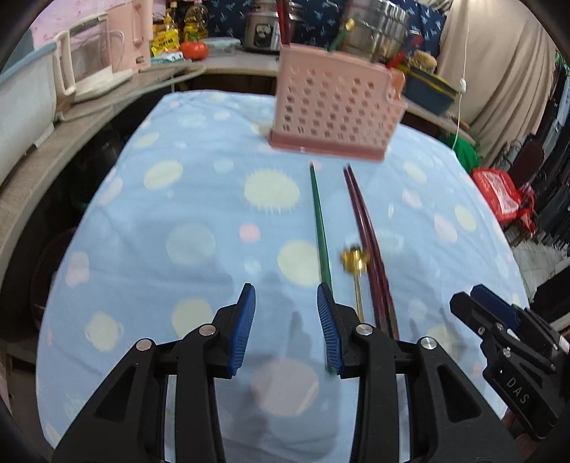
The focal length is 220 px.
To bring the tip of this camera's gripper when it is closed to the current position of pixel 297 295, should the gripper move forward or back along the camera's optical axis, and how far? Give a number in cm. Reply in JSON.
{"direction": "forward", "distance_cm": 4.4}

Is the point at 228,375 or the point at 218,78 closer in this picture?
the point at 228,375

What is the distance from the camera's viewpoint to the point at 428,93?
54.3cm

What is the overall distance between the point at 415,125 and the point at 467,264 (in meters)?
0.69

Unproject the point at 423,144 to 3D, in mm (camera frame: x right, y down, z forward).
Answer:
(329, -207, 416)

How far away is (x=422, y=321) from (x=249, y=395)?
166 mm

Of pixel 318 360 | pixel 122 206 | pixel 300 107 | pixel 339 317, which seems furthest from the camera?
pixel 300 107

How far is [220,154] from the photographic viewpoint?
271 mm

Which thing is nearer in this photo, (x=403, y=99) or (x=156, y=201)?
(x=156, y=201)

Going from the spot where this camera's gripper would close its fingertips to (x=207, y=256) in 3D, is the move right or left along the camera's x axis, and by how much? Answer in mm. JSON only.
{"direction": "left", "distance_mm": 67}

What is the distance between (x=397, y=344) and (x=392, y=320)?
0.11 meters

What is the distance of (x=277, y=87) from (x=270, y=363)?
0.950 ft

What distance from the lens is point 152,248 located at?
0.18 meters

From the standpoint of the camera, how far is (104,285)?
0.15m

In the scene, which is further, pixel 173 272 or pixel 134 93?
pixel 134 93

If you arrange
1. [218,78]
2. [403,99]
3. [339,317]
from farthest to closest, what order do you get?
1. [403,99]
2. [218,78]
3. [339,317]

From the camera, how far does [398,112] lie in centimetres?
24.8

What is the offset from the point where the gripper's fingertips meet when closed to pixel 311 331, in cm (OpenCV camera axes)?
(2.1, 4.3, 2.6)

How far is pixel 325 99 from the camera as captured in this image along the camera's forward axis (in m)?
0.23

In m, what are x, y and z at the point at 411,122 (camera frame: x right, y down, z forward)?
(0.482, -0.415, 0.660)

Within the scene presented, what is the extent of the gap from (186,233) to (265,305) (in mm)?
99

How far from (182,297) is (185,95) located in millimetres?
447

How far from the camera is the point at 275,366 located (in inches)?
5.41

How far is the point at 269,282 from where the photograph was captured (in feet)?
0.58

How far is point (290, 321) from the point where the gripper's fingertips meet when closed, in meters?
0.05

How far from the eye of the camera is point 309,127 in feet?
0.89

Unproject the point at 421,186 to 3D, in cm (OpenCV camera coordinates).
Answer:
(21.9, -7.2, 29.8)
